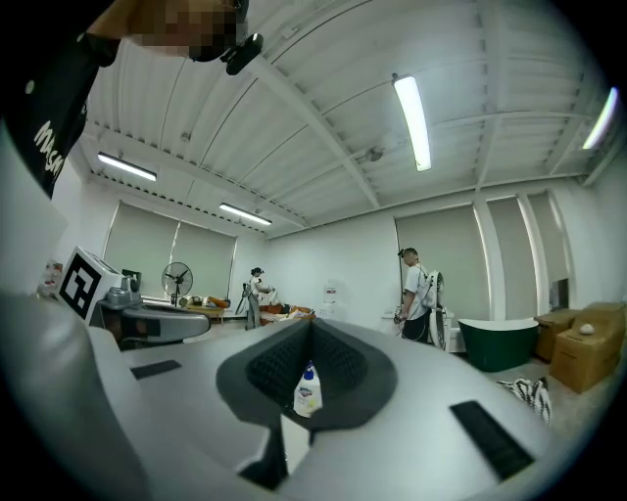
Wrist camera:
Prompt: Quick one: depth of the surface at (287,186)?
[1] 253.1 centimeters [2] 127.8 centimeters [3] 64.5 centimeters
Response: [1] 253.1 centimeters

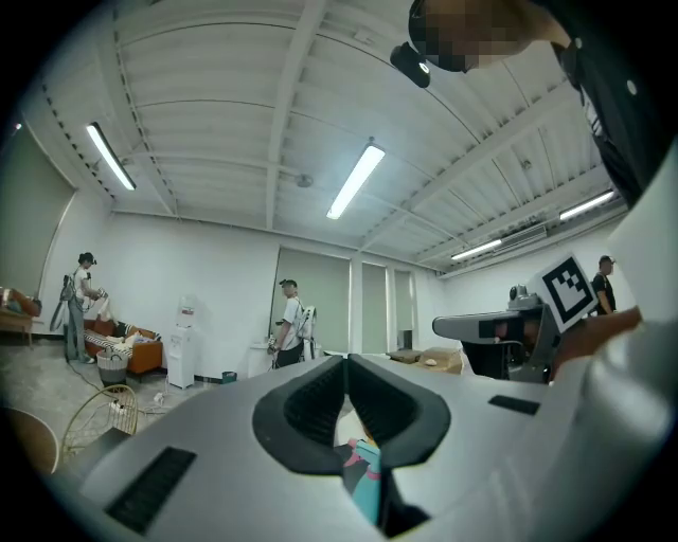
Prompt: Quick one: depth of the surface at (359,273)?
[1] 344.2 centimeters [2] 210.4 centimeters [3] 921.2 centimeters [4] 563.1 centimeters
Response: [1] 344.2 centimeters

